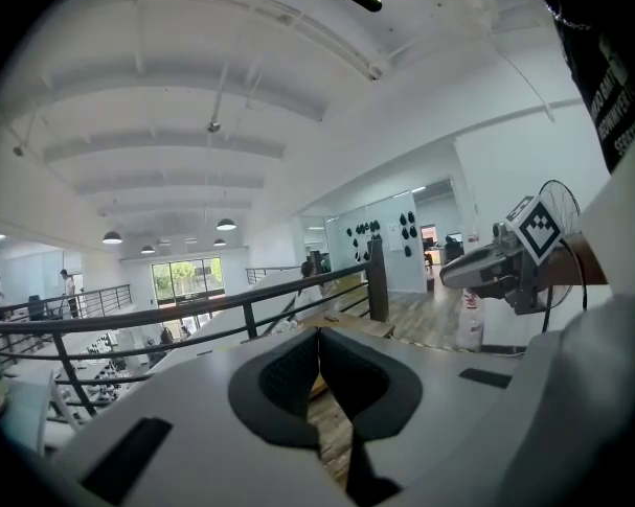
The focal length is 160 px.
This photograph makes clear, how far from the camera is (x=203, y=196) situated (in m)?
4.153

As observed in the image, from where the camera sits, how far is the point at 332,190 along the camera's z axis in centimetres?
241.3

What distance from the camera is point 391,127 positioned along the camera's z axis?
1.477 metres

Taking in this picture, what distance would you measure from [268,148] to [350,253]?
3524 millimetres

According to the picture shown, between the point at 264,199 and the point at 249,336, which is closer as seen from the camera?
the point at 249,336

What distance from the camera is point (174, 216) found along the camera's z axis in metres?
4.326

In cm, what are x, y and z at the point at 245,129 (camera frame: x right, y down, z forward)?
(-136.2, -236.2, 236.1)

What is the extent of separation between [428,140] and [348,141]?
1.140 m

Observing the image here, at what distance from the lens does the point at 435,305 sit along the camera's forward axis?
234.7 centimetres

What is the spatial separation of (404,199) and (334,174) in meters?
1.964

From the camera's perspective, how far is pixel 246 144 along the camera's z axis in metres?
2.794

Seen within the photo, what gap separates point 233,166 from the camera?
3448 mm

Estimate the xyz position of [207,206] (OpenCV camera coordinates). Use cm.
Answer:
(-367.1, -157.1, 452.5)

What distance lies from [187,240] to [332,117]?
5857 mm

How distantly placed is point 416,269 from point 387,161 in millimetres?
2563

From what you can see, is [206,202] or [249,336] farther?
[206,202]

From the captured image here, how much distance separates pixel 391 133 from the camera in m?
1.502

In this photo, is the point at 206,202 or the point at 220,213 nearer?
the point at 206,202

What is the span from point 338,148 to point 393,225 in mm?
2241

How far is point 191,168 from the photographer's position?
9.710 feet

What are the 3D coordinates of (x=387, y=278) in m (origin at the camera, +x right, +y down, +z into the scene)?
(1.784, 0.643, 3.819)

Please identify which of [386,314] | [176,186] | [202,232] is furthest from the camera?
[202,232]

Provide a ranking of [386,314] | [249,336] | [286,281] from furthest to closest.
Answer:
[286,281] → [386,314] → [249,336]
